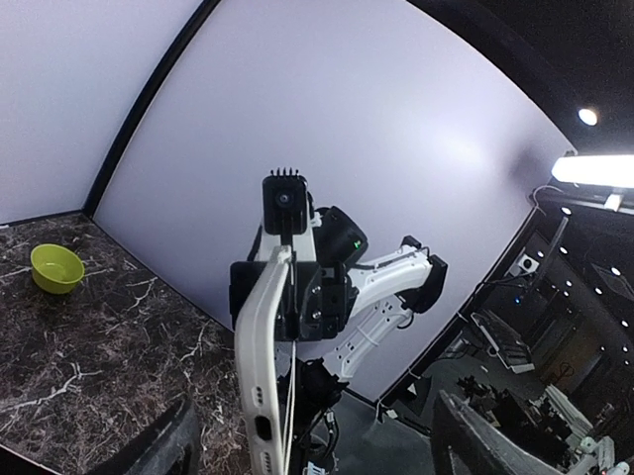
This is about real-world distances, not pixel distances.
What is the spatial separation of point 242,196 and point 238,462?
592mm

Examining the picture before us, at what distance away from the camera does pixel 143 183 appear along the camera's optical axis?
2.771 feet

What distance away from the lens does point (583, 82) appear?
1734mm

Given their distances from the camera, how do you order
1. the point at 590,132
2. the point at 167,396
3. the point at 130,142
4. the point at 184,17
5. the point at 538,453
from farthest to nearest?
1. the point at 538,453
2. the point at 590,132
3. the point at 130,142
4. the point at 184,17
5. the point at 167,396

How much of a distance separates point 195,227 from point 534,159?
895 mm

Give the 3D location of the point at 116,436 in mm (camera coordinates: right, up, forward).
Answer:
(-274, -282, 372)

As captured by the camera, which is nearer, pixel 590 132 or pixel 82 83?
pixel 82 83

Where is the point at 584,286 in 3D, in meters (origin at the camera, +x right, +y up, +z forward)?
(3.961, -0.683, 3.725)

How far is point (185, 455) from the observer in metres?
0.080

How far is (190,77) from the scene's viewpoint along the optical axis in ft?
2.567

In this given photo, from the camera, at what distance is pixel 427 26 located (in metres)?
0.695

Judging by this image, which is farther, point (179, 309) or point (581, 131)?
point (581, 131)

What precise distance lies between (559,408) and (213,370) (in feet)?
14.101

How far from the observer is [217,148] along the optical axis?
0.807 metres

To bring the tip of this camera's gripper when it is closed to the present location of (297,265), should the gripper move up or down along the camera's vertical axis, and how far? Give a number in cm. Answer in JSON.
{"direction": "up", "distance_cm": 3.2}

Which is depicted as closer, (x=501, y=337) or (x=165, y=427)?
(x=165, y=427)

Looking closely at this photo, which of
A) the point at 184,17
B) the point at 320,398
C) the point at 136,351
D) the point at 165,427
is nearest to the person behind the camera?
the point at 165,427

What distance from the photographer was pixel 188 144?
0.813 metres

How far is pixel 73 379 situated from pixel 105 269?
32.9 cm

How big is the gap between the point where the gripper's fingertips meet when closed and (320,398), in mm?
580

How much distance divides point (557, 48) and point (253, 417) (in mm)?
2778

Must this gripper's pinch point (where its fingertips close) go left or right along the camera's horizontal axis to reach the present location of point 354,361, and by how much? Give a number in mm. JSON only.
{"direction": "right", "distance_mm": 82}

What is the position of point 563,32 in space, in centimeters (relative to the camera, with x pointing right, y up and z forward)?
(172.4, 140.2, 154.8)

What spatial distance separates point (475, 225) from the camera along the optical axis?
2.530 feet

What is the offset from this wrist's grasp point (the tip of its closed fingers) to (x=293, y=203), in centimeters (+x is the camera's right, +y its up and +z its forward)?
(-1.5, 8.3, 18.0)

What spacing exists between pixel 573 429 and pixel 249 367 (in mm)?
4382

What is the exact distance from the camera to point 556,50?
172.2cm
